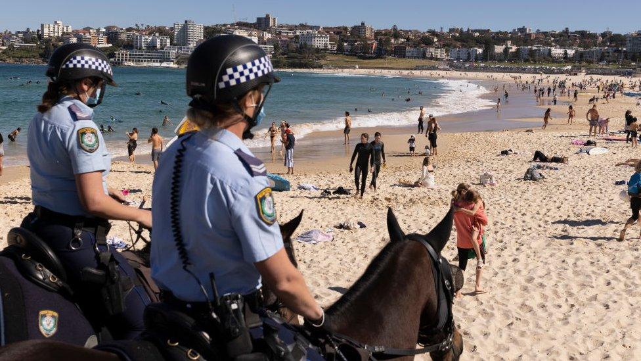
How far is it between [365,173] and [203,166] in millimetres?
14027

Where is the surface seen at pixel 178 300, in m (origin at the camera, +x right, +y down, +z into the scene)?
(-0.57, 0.48, 2.33)

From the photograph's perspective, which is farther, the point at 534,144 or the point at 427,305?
the point at 534,144

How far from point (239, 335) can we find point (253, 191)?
59cm

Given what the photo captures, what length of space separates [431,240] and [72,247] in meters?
2.08

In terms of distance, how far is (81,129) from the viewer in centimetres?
332

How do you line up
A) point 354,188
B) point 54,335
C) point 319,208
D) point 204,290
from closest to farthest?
point 204,290 < point 54,335 < point 319,208 < point 354,188

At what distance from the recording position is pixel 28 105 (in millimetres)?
54812

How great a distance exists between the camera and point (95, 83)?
366 centimetres

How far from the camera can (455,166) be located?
2273 centimetres

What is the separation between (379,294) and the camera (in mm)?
3234

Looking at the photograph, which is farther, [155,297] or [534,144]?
[534,144]

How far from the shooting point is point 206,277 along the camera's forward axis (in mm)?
2256

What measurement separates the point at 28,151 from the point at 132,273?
945 mm

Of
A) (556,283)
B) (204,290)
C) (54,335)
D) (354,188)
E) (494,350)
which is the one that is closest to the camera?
(204,290)

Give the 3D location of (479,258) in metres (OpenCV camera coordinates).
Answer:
(2.51, 1.22, 9.12)

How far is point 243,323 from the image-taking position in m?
2.29

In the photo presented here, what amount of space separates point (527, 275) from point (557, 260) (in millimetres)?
1150

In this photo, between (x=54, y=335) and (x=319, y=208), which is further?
(x=319, y=208)

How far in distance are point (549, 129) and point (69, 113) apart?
37217mm

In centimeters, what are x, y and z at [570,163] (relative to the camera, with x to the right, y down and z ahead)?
(957, -65, 2214)

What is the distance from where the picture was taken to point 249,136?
7.97 feet

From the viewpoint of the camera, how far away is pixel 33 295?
3033mm
